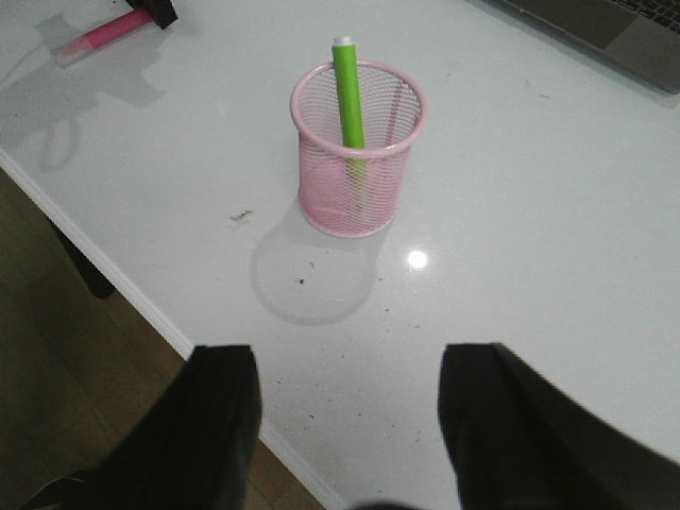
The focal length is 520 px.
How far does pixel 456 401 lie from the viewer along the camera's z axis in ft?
0.33

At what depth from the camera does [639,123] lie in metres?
0.48

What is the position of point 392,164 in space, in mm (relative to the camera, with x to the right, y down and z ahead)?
(36, -50, 335)

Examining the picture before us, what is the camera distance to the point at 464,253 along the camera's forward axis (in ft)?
1.30

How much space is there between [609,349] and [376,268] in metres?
0.17

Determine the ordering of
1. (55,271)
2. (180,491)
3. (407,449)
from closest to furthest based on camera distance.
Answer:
(180,491)
(407,449)
(55,271)

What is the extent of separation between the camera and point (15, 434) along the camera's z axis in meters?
1.01

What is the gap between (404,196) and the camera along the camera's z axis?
1.389ft

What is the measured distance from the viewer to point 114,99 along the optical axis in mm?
468

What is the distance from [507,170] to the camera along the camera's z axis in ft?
1.46

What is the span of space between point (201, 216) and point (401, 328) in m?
0.17

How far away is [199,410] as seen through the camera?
9.1 cm

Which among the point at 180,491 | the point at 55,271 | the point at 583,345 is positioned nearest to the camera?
the point at 180,491

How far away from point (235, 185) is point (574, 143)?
296 mm

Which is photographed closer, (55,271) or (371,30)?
(371,30)

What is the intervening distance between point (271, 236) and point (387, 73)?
14.5cm

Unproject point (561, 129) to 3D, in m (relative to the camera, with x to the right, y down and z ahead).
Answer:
(0.201, -0.102, 0.472)

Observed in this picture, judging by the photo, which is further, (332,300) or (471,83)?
(471,83)

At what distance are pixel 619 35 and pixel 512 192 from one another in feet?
0.80

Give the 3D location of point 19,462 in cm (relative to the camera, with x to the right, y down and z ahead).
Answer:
(-59.1, 41.0, 98.2)

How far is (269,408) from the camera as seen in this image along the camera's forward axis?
12.91 inches

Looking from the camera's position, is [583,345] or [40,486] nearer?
[583,345]

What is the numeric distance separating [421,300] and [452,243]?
2.21 inches
